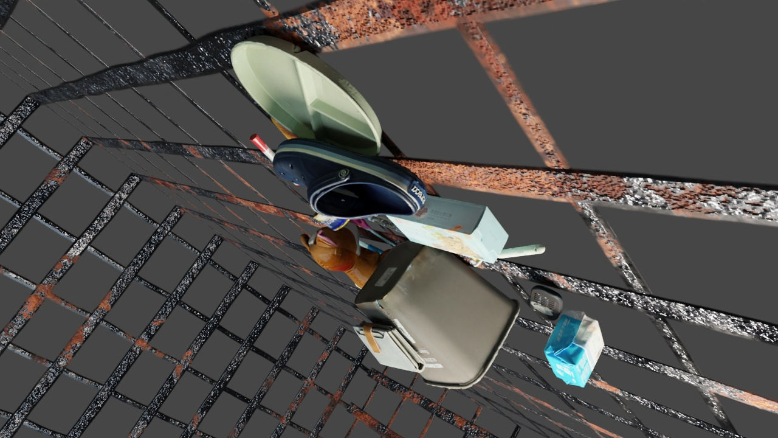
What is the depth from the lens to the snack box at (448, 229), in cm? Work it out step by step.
Edge pixels: (387, 216), (504, 248)
Actual span across the line of sight ≈ 17.6 cm
Span in pixels = √((504 - 387)² + (248 - 216)²) = 121 px
Focal length ≈ 560 px
Distance = focal length × actual span / span in pixels = 560 × 17.6 / 121 = 81.5 cm
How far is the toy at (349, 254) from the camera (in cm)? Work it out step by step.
Edge pixels: (302, 233), (373, 274)
Actual span across the line of sight ≈ 17.0 cm
Span in pixels = √((373 - 302)² + (274 - 233)²) = 82 px
Distance = focal length × actual span / span in pixels = 560 × 17.0 / 82 = 116.1 cm
